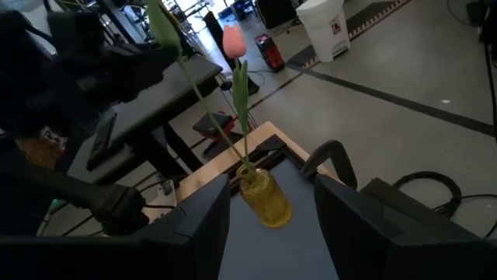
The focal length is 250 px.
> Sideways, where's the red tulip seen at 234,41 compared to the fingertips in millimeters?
left 34 millimeters
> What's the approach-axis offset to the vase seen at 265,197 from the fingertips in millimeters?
264 millimeters
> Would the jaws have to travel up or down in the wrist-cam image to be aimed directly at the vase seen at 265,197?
down
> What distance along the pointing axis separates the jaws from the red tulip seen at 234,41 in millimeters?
282 millimeters
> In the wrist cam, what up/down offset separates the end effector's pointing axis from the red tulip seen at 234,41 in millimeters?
up 62 millimeters
